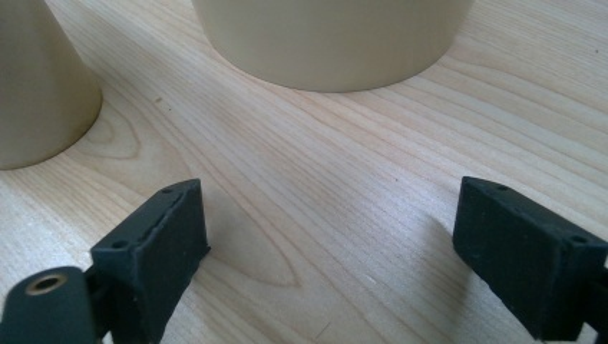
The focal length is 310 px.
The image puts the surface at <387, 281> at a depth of 4 inches.
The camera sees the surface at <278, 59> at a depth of 5 inches.
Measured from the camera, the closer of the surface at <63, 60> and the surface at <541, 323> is the surface at <541, 323>.
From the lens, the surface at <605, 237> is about 4 inches away.
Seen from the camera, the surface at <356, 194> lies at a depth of 4 inches.
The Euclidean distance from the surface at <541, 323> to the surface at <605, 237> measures 3 inches.
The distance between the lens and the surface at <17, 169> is 4 inches.
